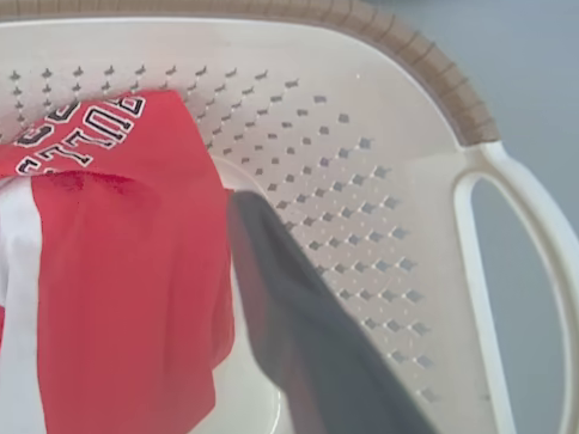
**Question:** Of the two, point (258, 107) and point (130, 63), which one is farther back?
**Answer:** Point (258, 107)

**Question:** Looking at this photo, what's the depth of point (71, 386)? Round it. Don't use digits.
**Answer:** Twenty-three centimetres

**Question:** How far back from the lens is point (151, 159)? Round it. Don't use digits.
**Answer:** Twenty-four centimetres

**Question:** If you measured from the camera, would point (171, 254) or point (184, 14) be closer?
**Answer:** Point (184, 14)

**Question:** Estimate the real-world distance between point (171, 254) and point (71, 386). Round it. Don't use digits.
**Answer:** Seven centimetres

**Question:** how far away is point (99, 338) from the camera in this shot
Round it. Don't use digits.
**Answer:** Twenty-three centimetres

